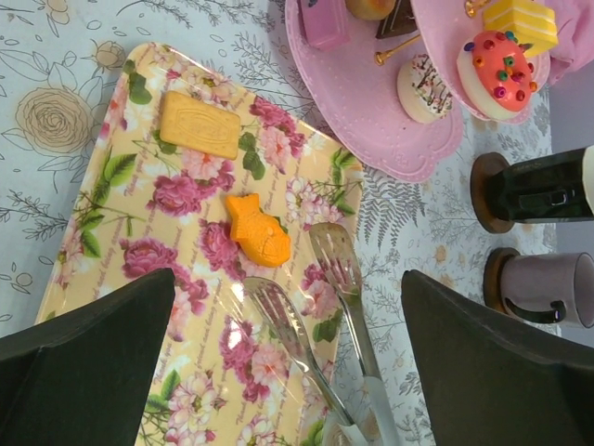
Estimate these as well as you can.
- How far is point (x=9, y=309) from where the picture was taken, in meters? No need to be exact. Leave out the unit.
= 0.21
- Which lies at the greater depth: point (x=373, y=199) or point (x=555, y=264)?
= point (x=555, y=264)
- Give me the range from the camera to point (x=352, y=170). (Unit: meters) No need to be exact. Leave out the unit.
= 0.36
